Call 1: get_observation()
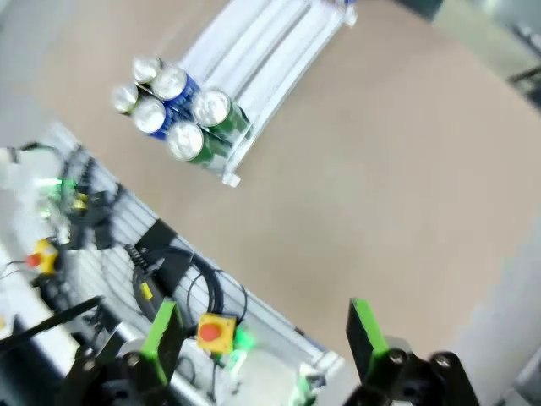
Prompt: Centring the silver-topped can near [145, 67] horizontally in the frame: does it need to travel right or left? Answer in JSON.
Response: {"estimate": "right"}

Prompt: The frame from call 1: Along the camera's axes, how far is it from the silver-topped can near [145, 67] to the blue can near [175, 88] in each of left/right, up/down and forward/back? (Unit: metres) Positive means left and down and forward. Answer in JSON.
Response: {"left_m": -0.061, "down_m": 0.051, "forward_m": -0.027}

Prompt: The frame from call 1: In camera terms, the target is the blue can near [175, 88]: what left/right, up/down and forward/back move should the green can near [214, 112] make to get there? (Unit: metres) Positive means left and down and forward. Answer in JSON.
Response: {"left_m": 0.059, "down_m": -0.041, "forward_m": 0.010}

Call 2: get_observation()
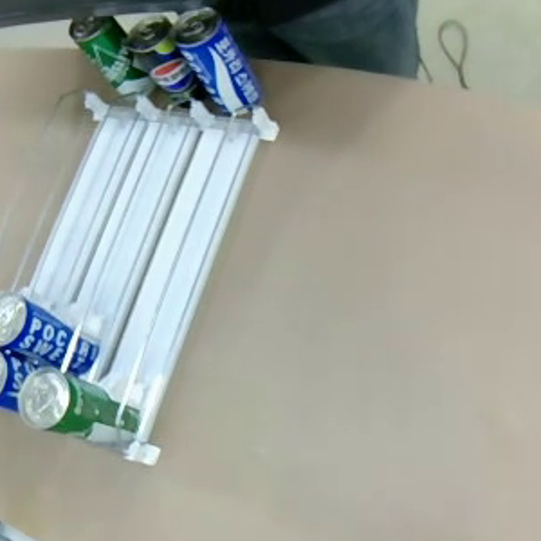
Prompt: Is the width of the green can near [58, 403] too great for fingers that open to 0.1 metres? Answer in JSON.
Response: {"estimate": false}

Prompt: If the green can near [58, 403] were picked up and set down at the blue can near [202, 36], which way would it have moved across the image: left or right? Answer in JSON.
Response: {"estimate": "right"}

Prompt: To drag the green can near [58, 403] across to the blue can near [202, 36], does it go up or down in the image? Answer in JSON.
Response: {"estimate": "up"}

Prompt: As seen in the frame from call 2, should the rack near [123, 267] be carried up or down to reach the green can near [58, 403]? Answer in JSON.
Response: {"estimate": "down"}

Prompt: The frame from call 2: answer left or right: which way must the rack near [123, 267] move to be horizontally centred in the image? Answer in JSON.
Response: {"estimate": "right"}

